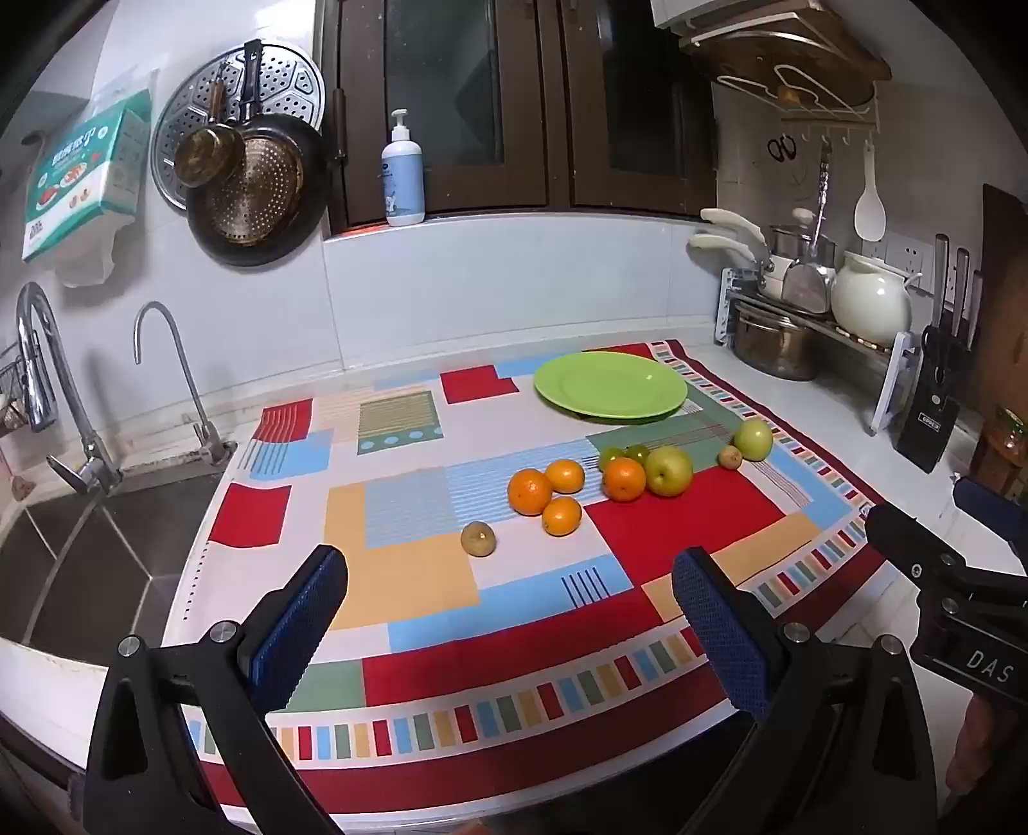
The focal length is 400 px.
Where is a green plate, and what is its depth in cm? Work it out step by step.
Pixel: (597, 384)
Edge pixels: (534, 375), (686, 394)
Size in pixels = sqrt((686 - 534)^2 + (394 - 375)^2) = 153 px
Physical size ≈ 21.9 cm
Depth = focal length * physical size / size in pixels = 400 * 21.9 / 153 = 57.3 cm
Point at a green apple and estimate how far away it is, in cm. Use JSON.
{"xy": [669, 467], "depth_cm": 33.7}
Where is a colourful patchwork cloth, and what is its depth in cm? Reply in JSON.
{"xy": [458, 683], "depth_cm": 21.6}
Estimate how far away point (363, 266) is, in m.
0.509
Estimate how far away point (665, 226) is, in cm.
60.3
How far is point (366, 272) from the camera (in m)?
0.515
